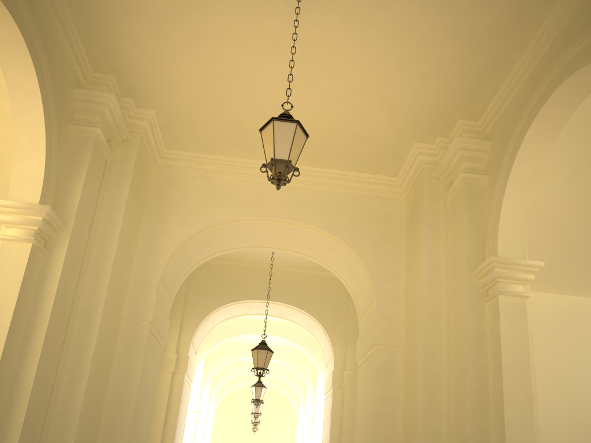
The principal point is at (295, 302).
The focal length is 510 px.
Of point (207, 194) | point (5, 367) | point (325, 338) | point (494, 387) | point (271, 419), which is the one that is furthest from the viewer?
point (271, 419)

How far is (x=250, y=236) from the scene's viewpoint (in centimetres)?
940

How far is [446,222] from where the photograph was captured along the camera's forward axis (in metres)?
7.61

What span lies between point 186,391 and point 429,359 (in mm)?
7402

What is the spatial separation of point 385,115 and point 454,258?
2332 mm

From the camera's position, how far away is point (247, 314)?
14135 mm

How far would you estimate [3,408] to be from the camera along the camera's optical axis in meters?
5.68

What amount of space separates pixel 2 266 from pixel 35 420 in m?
1.84

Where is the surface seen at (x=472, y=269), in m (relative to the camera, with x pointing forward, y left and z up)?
(6.72, -2.36, 0.43)

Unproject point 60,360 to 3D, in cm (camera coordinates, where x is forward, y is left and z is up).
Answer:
(646, 300, -74)

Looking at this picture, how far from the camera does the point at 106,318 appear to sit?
23.4 ft

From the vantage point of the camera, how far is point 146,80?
717cm

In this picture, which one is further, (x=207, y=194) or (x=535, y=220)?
(x=535, y=220)

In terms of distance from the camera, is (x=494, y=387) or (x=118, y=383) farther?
(x=118, y=383)

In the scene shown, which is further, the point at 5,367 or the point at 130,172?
the point at 130,172

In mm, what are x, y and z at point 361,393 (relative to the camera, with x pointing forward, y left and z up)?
(8878, -1151, -1600)

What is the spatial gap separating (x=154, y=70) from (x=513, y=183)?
197 inches

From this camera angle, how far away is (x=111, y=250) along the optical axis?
7.21 metres

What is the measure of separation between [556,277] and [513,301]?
7515 millimetres

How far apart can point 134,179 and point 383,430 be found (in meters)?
5.41

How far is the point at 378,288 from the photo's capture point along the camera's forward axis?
27.7ft

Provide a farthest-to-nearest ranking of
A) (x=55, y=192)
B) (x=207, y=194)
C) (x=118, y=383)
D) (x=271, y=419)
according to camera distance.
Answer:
1. (x=271, y=419)
2. (x=207, y=194)
3. (x=118, y=383)
4. (x=55, y=192)

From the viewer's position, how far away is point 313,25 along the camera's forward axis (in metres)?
6.05
